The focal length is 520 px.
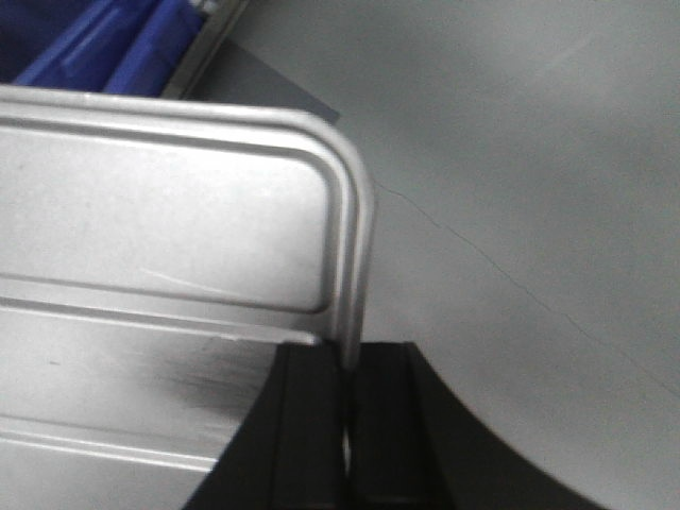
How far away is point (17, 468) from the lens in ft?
0.49

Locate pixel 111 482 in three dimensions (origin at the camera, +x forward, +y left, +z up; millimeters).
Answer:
(144, 62, -68)

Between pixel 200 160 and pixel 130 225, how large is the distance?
0.075 feet

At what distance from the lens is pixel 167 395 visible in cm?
13.0

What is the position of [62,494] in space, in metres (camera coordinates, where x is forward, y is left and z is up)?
(0.153, 0.081, -0.075)

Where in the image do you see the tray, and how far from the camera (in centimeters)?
(160, 213), 11.5 centimeters

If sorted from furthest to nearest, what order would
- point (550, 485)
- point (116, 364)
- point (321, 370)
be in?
point (116, 364) → point (321, 370) → point (550, 485)

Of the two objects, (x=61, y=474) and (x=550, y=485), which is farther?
(x=61, y=474)

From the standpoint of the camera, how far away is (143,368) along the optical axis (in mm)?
128

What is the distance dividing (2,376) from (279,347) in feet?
0.26

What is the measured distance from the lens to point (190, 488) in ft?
0.50

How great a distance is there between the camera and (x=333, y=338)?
0.369 feet

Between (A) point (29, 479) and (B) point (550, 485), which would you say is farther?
(A) point (29, 479)

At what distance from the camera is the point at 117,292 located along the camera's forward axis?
4.64 inches

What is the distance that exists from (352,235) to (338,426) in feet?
0.13

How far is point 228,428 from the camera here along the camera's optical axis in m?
0.13

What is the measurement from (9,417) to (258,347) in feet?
0.24

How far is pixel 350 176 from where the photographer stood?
0.11 metres
